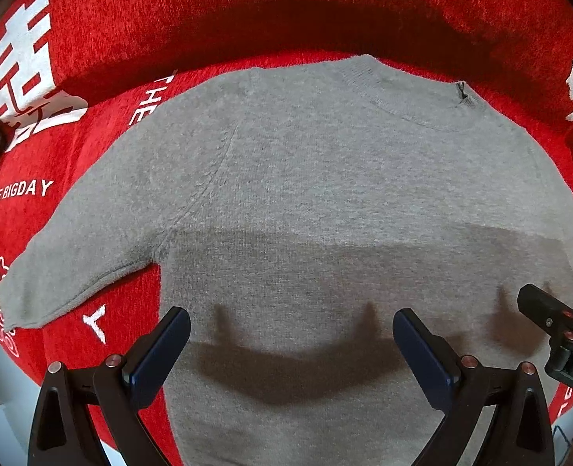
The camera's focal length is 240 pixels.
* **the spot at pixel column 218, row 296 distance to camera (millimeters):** 137
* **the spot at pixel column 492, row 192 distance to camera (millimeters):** 142
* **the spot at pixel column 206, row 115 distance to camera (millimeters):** 169
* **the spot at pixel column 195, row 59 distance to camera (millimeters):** 183
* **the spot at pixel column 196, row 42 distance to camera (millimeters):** 162
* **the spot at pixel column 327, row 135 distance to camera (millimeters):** 163
